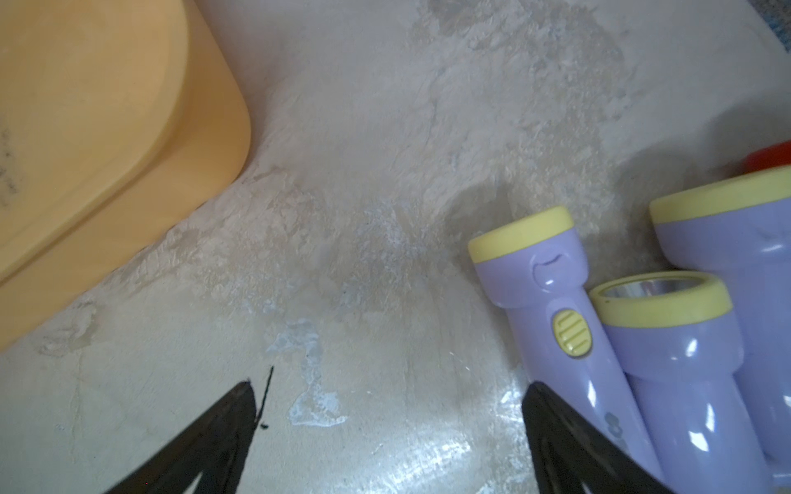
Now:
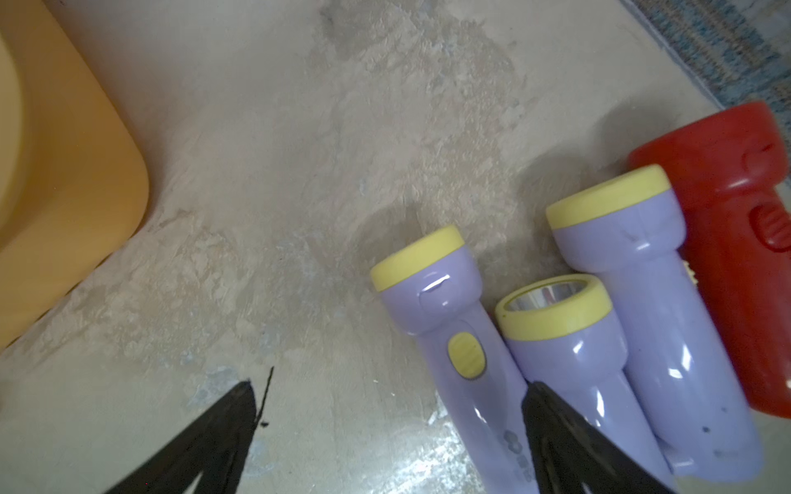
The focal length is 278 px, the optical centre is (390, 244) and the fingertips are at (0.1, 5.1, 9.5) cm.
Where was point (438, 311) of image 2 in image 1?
[544, 287]
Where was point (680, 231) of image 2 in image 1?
out of view
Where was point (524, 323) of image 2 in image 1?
[631, 310]
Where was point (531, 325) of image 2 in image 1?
[640, 312]
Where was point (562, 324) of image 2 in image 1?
[678, 314]
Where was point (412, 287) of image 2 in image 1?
[522, 259]
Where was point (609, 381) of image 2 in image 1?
[719, 383]
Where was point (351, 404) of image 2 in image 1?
[425, 372]
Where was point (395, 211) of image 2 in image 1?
[486, 190]
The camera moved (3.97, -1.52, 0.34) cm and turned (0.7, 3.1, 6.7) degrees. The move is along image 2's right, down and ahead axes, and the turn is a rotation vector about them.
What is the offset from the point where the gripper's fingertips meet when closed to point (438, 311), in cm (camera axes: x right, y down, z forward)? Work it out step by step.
Match in image 1: (544, 287)
Lens distortion: small
Corrected for the turn = (544, 287) rotated by (-0.7, -3.1, -6.7) degrees = (529, 272)
Disparity in x = 529 - 438 = 91 px
Pixels from centre = 529 - 390 = 139 px
Depth = (focal length * move right - pixels from centre * move ahead) / disparity = (278 * 3.97 - 139 * 0.34) / 91 = (1103.66 - 47.26) / 91 = 1056.4 / 91 = 11.6 cm
Right of the camera: about 2.0 cm
Down from the camera: about 2.6 cm
Offset = (right, down, depth) - fingertips = (2.0, 2.6, 11.6) - (0.1, 5.1, 9.5) = (1.9, -2.5, 2.1) cm
Between the fingers? no
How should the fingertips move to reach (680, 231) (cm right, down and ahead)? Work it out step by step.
Match in image 1: out of view, so can't triangulate
Depth by eye: about 11.2 cm
Right of the camera = (x - centre x) * depth / focal length = (680 - 390) * 11.2 / 278 = 11.7 cm
Down from the camera = (y - centre y) * depth / focal length = (231 - 244) * 11.2 / 278 = -0.5 cm
Offset = (right, down, depth) - fingertips = (11.7, -0.5, 11.2) - (0.1, 5.1, 9.5) = (11.6, -5.6, 1.7) cm
Between the fingers? no
